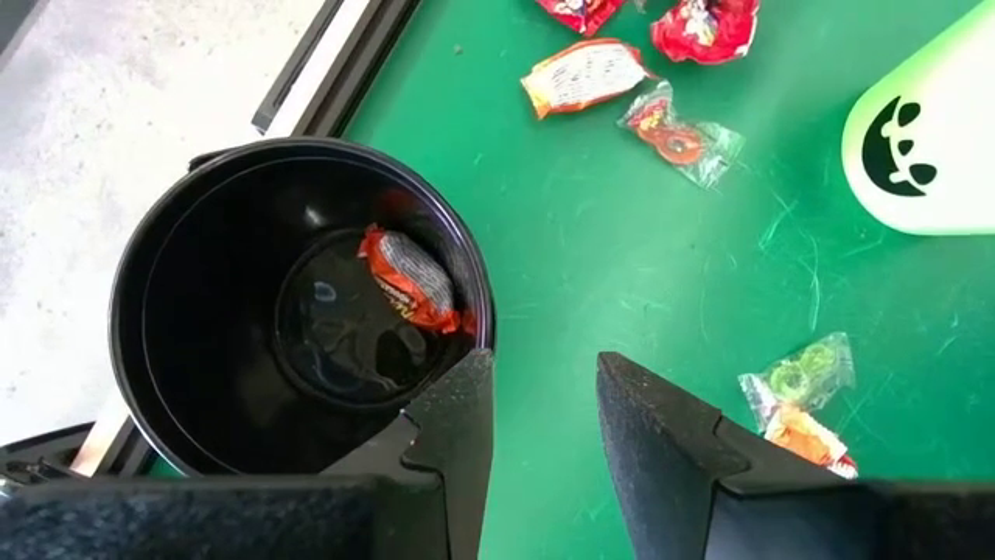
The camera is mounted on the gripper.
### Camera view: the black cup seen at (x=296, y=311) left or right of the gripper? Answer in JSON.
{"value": "left"}

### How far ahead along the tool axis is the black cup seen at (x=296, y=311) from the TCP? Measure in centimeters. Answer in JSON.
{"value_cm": 18.4}

